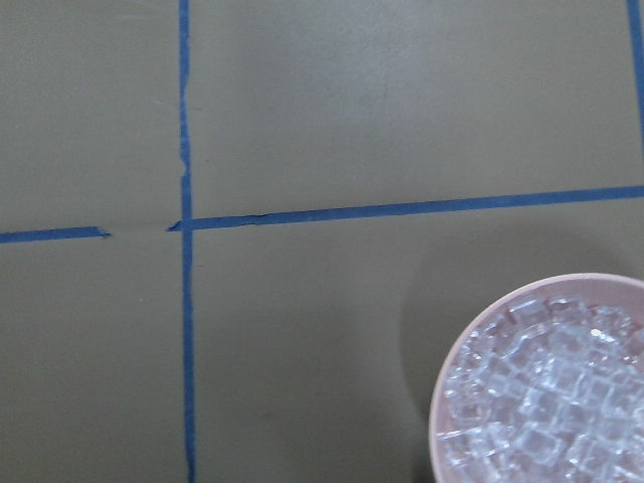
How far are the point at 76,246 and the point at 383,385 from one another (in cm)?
30.9

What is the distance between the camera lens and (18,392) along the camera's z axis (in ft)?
1.41

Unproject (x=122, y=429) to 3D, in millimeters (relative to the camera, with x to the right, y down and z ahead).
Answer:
(-181, 171, 419)

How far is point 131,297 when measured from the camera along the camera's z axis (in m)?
0.43

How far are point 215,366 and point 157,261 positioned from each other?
110 mm

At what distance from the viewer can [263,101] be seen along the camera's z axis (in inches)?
16.92

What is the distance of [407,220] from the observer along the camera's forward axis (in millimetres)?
409

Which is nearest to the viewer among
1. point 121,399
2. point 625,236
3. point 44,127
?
point 625,236

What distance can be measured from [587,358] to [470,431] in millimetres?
99

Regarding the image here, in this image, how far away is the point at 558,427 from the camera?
12.95 inches

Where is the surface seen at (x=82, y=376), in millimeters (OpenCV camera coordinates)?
(-221, 126, 426)

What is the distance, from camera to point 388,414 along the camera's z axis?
0.40 metres

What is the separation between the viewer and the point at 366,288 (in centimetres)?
40.8

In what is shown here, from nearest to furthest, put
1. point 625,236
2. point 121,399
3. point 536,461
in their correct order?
point 536,461, point 625,236, point 121,399

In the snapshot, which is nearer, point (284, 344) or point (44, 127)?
point (284, 344)

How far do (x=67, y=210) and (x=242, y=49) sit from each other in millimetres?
224

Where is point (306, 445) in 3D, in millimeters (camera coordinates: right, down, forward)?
(-15, 178, 403)

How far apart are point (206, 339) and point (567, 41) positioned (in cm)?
41.4

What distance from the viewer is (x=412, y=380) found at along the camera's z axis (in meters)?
0.40

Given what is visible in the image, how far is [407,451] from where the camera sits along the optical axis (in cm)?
39.4

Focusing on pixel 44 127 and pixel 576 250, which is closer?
pixel 576 250

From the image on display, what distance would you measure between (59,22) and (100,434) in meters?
0.40

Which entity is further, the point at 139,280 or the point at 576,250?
the point at 139,280
